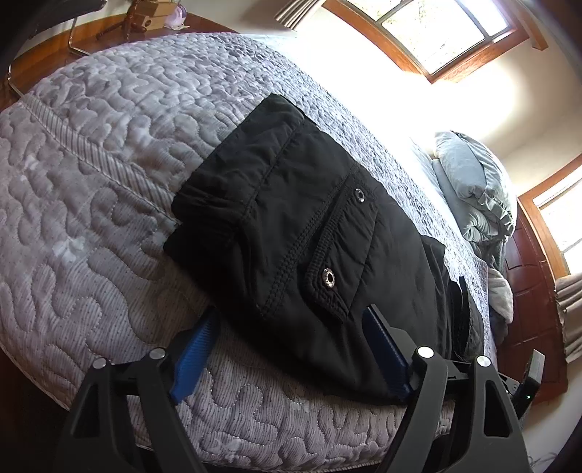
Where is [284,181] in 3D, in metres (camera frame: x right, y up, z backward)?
(-0.004, 0.040, -0.133)

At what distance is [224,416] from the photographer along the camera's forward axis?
92mm

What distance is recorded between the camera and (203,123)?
157 millimetres

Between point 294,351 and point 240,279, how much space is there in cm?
5.0

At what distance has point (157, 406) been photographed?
0.145 feet

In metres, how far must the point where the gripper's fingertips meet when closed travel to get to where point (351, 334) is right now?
0.044

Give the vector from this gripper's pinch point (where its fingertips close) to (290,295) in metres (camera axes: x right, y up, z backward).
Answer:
(0.000, 0.010, 0.019)

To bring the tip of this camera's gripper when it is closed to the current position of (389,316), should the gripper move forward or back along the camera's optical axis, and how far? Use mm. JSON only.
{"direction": "forward", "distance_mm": 26}

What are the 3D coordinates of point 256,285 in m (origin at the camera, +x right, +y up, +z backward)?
(-0.015, -0.017, -0.097)

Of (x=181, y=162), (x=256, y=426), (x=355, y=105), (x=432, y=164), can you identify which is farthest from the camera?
(x=432, y=164)

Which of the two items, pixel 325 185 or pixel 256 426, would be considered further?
pixel 325 185

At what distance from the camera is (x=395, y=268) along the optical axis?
17.9 centimetres

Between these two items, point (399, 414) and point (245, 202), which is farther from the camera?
point (399, 414)

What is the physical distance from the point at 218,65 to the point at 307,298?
1.095ft

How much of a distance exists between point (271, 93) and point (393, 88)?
2.014 meters

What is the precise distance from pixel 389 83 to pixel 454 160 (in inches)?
39.45

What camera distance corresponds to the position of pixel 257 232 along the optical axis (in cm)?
9.9

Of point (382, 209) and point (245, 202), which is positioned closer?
point (245, 202)

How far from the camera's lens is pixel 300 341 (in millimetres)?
110

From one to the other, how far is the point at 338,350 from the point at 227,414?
0.077m

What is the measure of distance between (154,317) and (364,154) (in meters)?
0.450

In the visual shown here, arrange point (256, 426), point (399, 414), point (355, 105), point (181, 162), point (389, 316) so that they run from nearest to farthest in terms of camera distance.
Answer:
1. point (256, 426)
2. point (181, 162)
3. point (389, 316)
4. point (399, 414)
5. point (355, 105)

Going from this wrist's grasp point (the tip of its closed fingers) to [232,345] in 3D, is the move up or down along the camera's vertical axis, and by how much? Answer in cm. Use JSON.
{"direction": "down", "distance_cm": 2.3}

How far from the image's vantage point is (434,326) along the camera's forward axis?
8.19 inches

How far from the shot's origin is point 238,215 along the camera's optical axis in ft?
0.314

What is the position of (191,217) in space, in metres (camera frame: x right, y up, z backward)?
(-0.046, 0.014, -0.096)

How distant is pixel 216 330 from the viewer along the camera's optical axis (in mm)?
104
